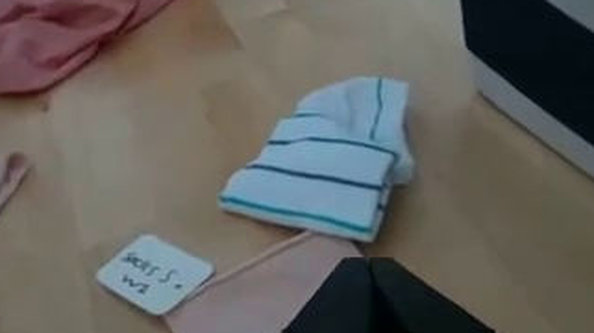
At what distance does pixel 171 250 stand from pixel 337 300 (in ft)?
0.710

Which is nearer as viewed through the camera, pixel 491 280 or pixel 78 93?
pixel 491 280

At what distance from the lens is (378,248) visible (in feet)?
0.895

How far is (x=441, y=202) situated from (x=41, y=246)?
202mm

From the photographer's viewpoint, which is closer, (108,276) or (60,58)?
(108,276)

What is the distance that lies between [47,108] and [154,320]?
19.3 centimetres

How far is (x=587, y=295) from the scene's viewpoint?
0.790ft

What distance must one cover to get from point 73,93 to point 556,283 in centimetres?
31.3

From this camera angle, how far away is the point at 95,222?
0.312 meters

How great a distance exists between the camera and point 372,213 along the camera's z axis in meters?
0.262

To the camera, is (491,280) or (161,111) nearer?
(491,280)

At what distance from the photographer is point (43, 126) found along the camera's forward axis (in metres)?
0.379

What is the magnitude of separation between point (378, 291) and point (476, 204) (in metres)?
0.208

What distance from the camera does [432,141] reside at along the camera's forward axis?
31.6cm

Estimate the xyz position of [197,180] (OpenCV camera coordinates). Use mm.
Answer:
(-53, 8, 322)

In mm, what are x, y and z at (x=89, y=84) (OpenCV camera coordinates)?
(-138, -55, 403)

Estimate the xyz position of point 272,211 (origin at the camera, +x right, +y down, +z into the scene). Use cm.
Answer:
(-1.1, 2.2, 28.6)

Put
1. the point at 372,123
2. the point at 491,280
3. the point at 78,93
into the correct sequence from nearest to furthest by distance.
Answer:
1. the point at 491,280
2. the point at 372,123
3. the point at 78,93

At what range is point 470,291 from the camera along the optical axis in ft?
0.822

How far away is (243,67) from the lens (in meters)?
0.387

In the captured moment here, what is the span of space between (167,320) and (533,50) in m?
0.200

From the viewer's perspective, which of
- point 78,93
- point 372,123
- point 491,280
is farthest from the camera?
point 78,93

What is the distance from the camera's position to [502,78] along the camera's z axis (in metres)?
0.299
